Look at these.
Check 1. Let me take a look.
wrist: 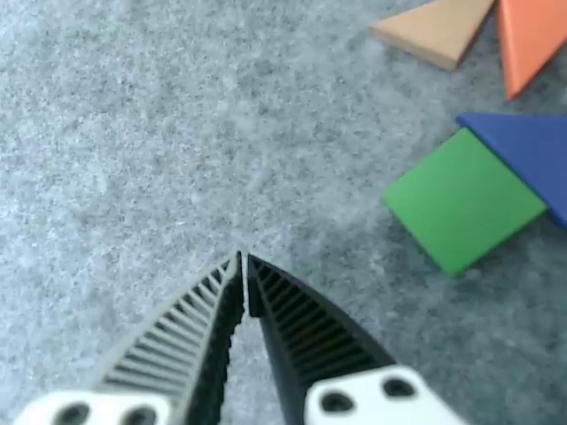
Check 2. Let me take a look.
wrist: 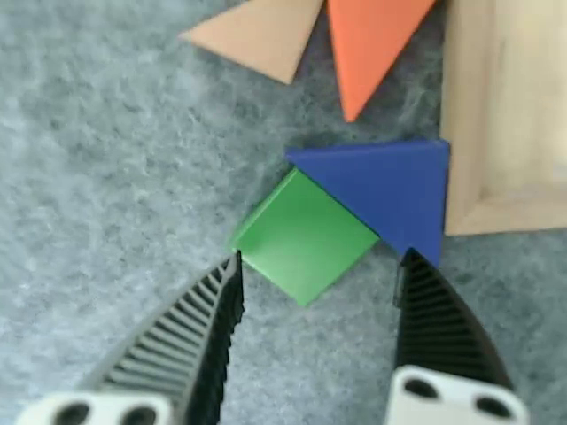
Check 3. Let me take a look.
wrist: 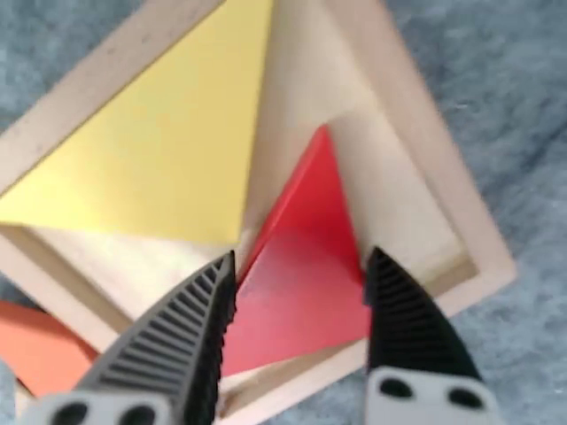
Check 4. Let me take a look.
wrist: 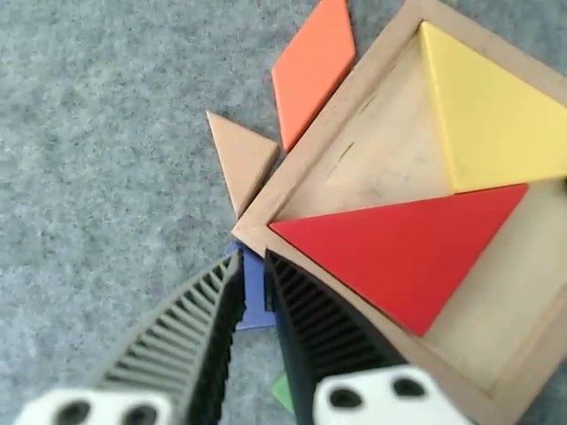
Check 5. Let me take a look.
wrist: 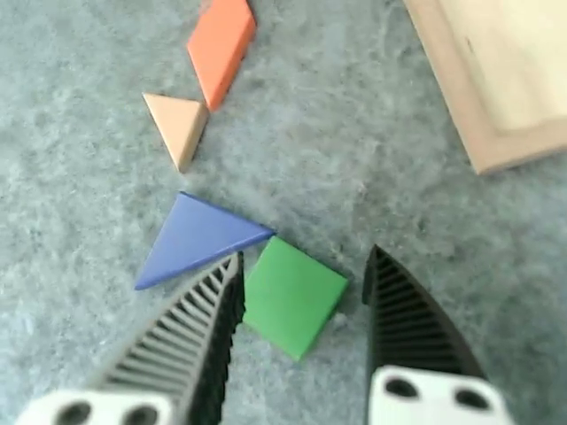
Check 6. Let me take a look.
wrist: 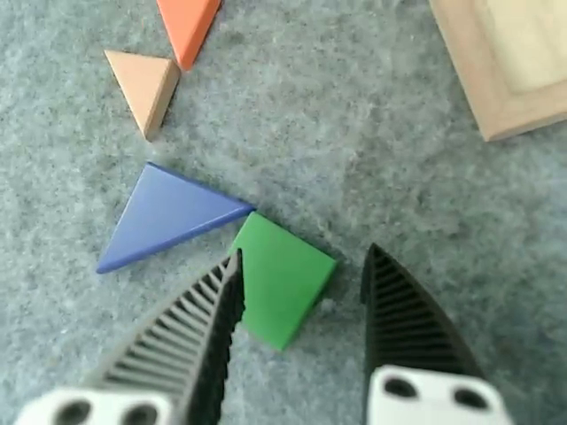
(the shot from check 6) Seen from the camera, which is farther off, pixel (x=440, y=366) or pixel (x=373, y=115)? The farther one is pixel (x=373, y=115).
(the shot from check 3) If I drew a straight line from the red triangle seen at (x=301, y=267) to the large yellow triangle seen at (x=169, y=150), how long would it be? Looks like 0.050 m.
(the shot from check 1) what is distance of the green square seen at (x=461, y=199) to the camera Roughly 0.128 m from the viewpoint.
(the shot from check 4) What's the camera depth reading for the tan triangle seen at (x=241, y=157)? It's roughly 0.162 m from the lens.
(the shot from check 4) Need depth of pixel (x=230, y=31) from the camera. It's 0.179 m away.
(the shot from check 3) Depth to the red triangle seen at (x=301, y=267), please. Roughly 0.120 m from the viewpoint.
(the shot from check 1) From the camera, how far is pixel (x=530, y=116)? I'd say 0.128 m.
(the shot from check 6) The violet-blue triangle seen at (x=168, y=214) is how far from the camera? That's 0.147 m.
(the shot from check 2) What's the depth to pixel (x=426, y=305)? It's 0.099 m away.
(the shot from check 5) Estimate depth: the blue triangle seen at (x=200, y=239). 0.166 m, roughly.
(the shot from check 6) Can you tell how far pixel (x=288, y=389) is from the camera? The depth is 0.135 m.
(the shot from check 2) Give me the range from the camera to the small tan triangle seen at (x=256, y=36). Looks like 0.111 m.
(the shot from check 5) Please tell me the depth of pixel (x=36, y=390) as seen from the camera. The depth is 0.181 m.
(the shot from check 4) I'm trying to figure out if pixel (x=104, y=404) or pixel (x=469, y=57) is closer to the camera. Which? The nearer one is pixel (x=104, y=404).
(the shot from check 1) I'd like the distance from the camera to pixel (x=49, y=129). Pixel (x=49, y=129) sits about 0.189 m away.
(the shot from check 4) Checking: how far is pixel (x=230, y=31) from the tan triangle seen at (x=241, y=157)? roughly 0.062 m
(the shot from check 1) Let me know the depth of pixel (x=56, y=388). About 0.165 m.
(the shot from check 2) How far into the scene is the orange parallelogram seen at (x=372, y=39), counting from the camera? Looks like 0.111 m.
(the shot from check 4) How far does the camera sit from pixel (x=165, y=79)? It's about 0.180 m away.
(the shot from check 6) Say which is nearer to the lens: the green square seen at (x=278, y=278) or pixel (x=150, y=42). The green square seen at (x=278, y=278), by the look of it.
